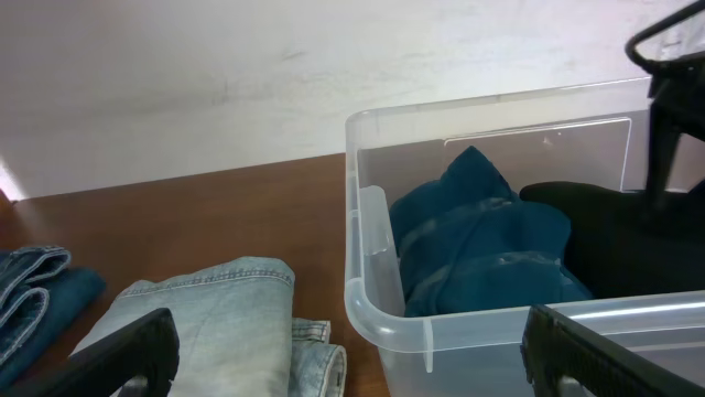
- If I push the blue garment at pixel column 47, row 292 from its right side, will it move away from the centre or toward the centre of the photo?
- Away from the centre.
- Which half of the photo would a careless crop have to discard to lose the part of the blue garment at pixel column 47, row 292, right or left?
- Left.
